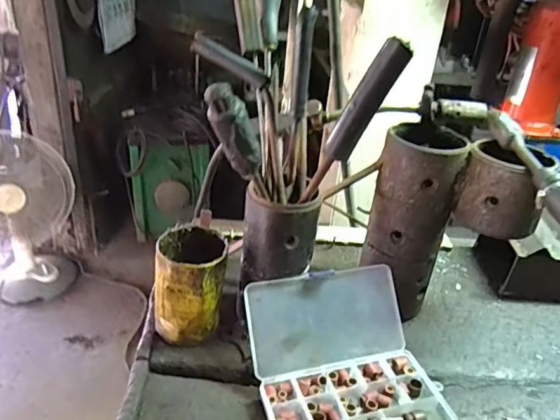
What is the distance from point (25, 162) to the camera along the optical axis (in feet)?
6.97

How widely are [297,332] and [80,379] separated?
131.5cm

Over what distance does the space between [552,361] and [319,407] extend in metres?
0.30

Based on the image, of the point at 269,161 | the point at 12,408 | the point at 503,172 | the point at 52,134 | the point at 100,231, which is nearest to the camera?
the point at 503,172

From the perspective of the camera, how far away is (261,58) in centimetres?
54.2

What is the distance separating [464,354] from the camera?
565mm

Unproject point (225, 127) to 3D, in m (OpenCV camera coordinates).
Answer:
(-0.046, -0.070, 0.406)

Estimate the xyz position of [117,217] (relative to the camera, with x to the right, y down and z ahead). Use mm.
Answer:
(-779, 35, 2285)

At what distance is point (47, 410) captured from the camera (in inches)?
57.62

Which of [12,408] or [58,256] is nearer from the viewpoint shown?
[12,408]

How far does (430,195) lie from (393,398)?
21.6 centimetres

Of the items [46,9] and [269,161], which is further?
[46,9]

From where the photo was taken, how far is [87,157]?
2.08m

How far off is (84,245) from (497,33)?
1.91 metres

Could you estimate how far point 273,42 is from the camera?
53.7cm

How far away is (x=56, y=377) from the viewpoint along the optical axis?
1.57m

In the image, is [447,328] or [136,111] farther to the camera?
[136,111]

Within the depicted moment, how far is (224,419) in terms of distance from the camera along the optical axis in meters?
0.47

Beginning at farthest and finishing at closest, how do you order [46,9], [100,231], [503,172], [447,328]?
[100,231]
[46,9]
[447,328]
[503,172]

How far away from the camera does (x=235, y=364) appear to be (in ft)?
1.75

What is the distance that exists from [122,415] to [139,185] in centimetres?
174.2

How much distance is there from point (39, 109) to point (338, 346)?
1881 mm

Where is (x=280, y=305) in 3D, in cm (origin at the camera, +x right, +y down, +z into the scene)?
(0.0, 10.4, 51.7)
